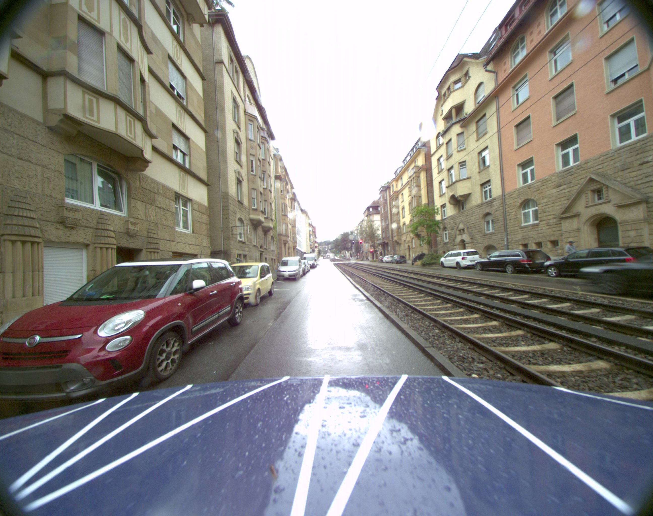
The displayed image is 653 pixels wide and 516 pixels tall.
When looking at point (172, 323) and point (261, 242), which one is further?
point (261, 242)

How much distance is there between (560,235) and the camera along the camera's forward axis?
1586cm

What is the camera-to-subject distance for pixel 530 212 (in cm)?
1850

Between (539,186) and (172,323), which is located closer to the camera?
(172,323)

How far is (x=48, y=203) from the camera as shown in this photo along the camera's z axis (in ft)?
18.7

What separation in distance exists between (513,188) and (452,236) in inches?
402

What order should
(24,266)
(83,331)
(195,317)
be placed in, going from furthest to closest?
1. (24,266)
2. (195,317)
3. (83,331)

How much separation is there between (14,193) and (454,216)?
3317cm

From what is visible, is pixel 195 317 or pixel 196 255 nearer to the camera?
pixel 195 317

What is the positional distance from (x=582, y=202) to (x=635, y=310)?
43.0ft

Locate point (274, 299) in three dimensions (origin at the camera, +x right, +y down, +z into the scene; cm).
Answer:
(-228, 166, 983)

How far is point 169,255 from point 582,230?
23.4m

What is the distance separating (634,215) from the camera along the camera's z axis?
11.9m

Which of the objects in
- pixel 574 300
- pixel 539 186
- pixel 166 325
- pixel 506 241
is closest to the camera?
pixel 166 325

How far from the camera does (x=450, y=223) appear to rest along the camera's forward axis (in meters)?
29.7

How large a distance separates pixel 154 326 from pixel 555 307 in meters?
9.69

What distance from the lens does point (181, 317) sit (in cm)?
346

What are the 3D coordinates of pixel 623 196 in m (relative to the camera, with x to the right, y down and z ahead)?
(15.90, -3.44, 12.35)

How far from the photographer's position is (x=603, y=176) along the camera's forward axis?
43.2 ft

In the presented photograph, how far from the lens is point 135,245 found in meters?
8.20

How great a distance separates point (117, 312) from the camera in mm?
3039

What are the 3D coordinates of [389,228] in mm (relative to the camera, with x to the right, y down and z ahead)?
(15778, -8178, 58564)

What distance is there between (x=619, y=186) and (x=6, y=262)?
79.3ft
